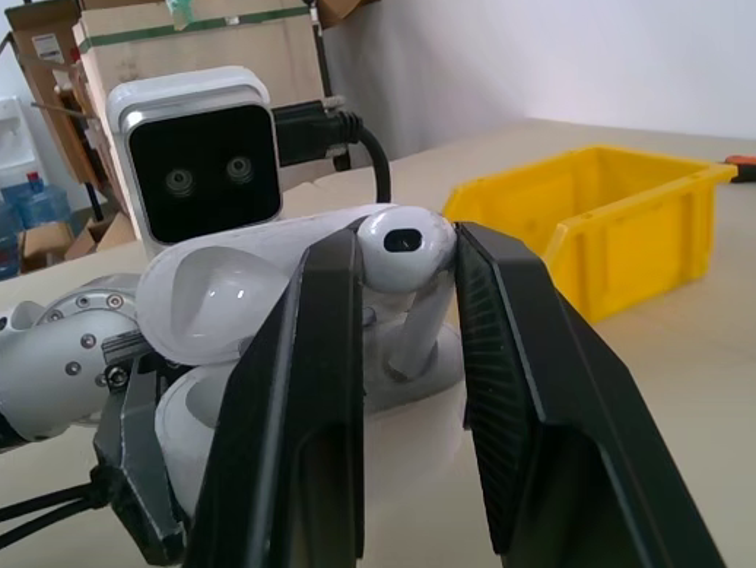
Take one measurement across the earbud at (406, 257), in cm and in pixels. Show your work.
Physical span ≈ 1.4 cm
Endpoints: (406, 208), (406, 292)
Apparent span = 292 - 208 = 84 px
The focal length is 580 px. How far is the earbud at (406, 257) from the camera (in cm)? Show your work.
Distance from the camera = focal length · physical span / apparent span = 580 · 1.4 / 84 = 9.7 cm
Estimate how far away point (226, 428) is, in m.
0.060
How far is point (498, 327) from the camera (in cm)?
6.9
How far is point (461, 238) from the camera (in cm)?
9.4
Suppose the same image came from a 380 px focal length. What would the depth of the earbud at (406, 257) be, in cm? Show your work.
Distance from the camera = focal length · physical span / apparent span = 380 · 1.4 / 84 = 6.3 cm
